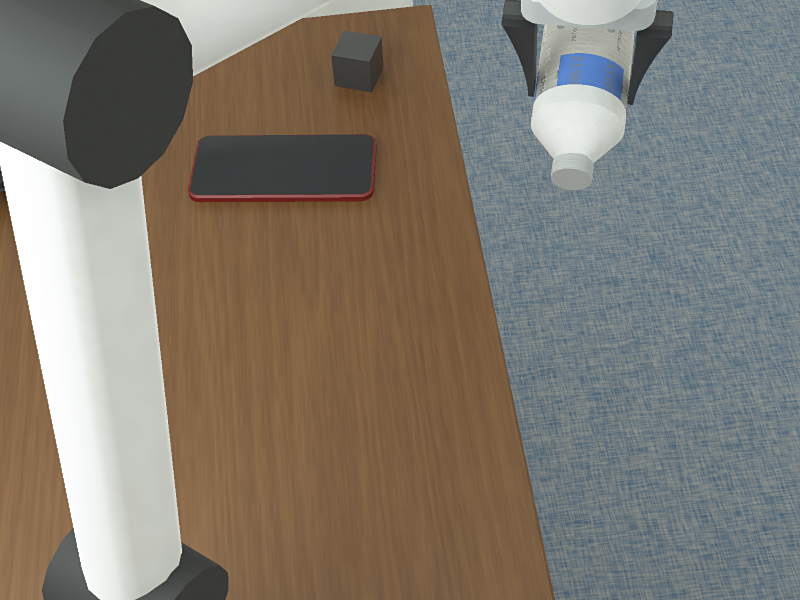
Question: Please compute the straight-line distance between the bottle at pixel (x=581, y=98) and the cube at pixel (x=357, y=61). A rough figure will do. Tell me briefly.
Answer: Roughly 26 cm in a straight line.

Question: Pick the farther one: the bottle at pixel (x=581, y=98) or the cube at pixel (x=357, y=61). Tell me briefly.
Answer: Looks like the cube.

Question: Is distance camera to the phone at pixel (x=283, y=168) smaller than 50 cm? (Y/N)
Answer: N

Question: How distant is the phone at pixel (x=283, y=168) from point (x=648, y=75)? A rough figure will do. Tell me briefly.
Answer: 134 cm or so.

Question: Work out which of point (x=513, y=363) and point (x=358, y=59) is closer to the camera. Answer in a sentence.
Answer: Point (x=358, y=59) is nearer.

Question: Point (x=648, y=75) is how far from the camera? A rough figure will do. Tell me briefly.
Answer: 222 cm or so.

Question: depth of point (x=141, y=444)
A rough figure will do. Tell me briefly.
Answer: Looks like 53 cm.

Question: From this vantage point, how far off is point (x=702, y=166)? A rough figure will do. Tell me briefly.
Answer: 207 cm or so.

